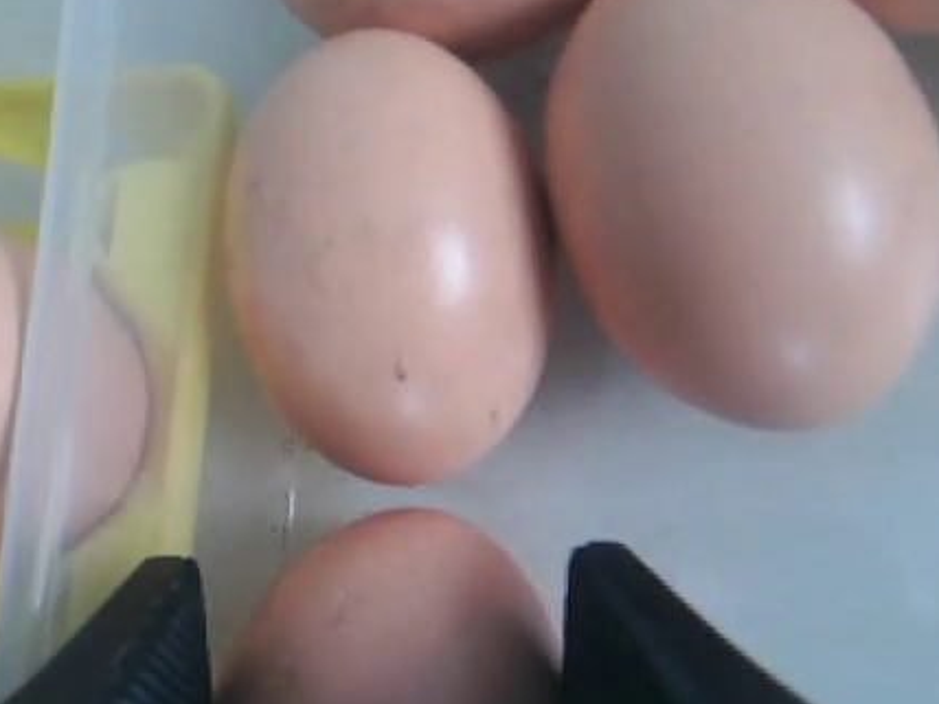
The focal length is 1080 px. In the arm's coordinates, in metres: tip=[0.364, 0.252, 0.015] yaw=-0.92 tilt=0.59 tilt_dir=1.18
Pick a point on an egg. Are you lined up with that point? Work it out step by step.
Egg: at (751, 165)
Going straight down, the gripper lands at: (382, 635)
Error right in the image ≈ 0.040 m
Error up in the image ≈ 0.049 m
Image right, in the arm's axes = (cos(yaw), sin(yaw)) = (cos(-0.92), sin(-0.92)) = (0.606, -0.796)
Image up, in the arm's axes = (-sin(yaw), cos(yaw)) = (0.796, 0.606)
Move = error right × image right + error up × image up = 0.040 × (0.606, -0.796) + 0.049 × (0.796, 0.606) = (0.063, -0.002) m
Goal = tip + move = (0.364, 0.252) + (0.063, -0.002) = (0.427, 0.250) m
Distance to move = √(0.063² + (-0.002)²) = 0.063 m
Lined up (within 0.02 m)? 0.063 ≥ 0.02, so no
